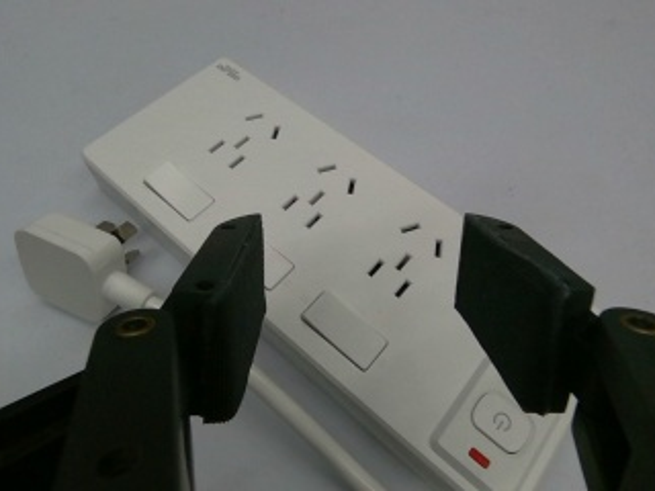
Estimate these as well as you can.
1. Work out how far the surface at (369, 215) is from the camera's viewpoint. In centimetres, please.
Approximately 18.0 centimetres
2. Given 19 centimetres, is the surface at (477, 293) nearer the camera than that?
Yes
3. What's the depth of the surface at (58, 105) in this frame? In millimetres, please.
Approximately 236 millimetres
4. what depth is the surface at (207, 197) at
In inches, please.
Approximately 7.1 inches
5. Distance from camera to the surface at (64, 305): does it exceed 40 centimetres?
No
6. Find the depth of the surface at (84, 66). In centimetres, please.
Approximately 25.0 centimetres
